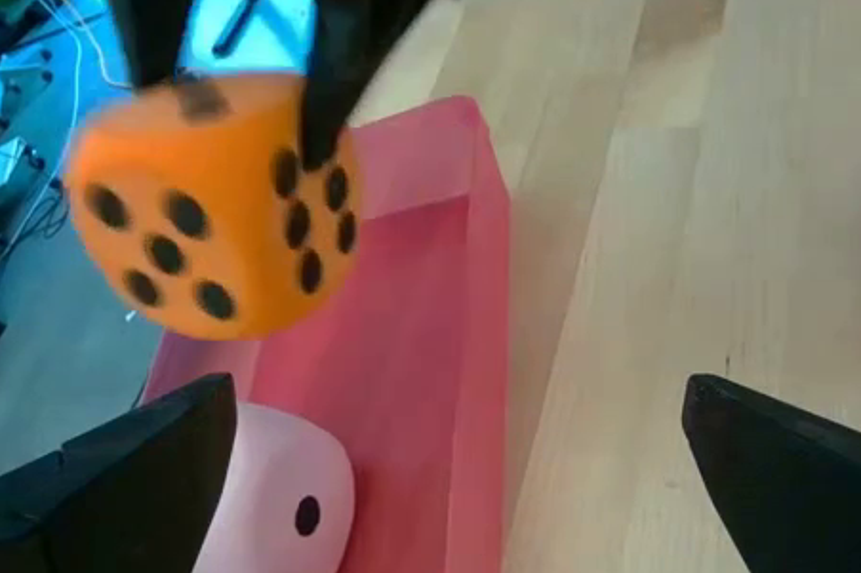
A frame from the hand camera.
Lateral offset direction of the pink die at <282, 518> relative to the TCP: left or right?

left

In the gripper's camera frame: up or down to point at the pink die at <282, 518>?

down

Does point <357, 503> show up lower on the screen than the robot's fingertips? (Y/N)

Y

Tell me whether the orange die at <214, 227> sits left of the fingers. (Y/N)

Y

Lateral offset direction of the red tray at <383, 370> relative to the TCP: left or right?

left

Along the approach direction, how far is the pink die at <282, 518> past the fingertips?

about 11.5 cm

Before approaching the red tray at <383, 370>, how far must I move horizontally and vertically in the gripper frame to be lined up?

left: 1.8 cm, down: 10.7 cm

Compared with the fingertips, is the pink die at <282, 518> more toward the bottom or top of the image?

bottom

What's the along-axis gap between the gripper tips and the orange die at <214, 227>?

about 9.1 cm

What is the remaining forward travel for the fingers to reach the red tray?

about 22.1 cm

